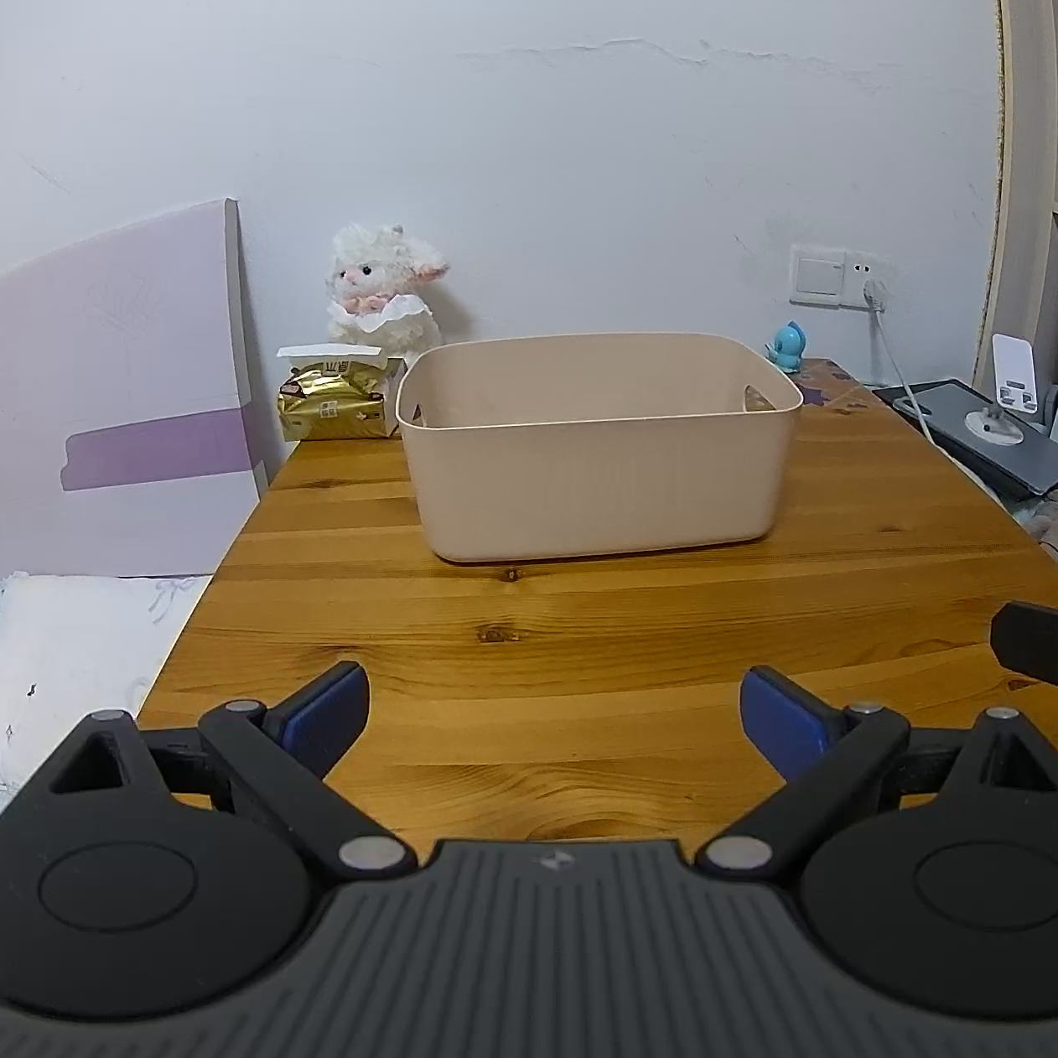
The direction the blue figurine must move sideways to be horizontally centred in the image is left.
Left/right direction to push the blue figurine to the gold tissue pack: left.
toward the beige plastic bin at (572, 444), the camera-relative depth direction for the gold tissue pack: closer
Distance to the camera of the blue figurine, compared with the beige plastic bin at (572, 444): farther.
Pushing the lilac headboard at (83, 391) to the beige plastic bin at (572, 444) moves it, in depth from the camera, closer
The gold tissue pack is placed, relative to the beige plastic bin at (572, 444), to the left in this shot.
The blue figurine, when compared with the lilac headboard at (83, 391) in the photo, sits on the right.
